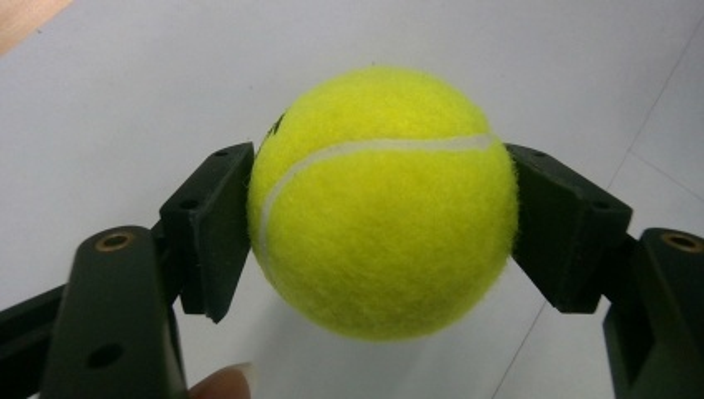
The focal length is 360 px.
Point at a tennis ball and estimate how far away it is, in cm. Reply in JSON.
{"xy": [382, 206], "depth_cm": 6.6}
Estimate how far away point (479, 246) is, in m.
0.07
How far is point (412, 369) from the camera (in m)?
0.16
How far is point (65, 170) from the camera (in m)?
0.18
